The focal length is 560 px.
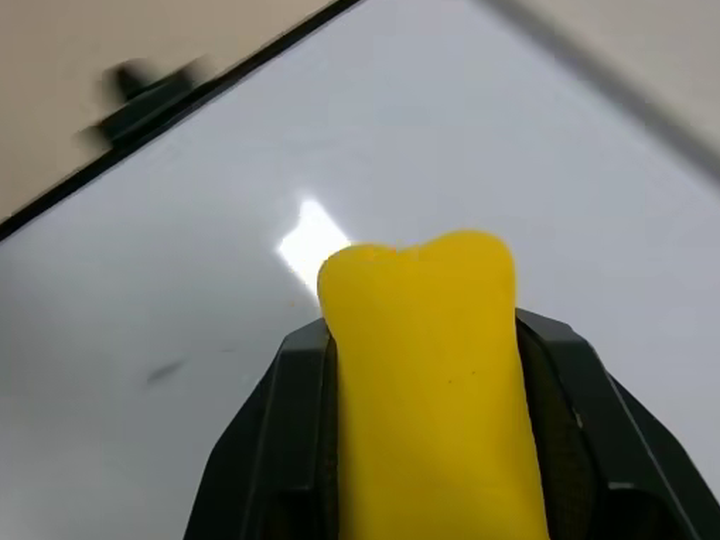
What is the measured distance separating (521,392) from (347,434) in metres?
0.026

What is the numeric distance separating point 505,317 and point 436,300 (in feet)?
0.036

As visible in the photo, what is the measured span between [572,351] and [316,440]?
0.038 m

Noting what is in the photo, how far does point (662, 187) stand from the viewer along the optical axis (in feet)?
0.413

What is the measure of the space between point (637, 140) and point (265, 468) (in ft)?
0.382

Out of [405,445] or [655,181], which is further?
[655,181]

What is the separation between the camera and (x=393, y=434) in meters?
0.077

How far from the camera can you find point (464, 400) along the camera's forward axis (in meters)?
0.079

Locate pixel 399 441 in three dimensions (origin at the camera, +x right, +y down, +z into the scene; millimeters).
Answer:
(5, 24, 76)

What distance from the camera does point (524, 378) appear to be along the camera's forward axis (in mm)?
83

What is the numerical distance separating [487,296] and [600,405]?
1.05 inches

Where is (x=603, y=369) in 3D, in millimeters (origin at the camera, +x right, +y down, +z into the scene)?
(32, 13, 73)

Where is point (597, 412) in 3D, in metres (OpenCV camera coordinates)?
(0.028, 0.017, 0.065)

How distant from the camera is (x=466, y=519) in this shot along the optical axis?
0.071m

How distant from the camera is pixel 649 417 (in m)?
0.066

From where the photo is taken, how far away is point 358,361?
8.3 cm

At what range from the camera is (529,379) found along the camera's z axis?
0.081 metres

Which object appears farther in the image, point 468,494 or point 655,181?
point 655,181

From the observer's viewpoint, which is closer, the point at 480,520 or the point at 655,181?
the point at 480,520

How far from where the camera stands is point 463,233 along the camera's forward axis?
0.332ft
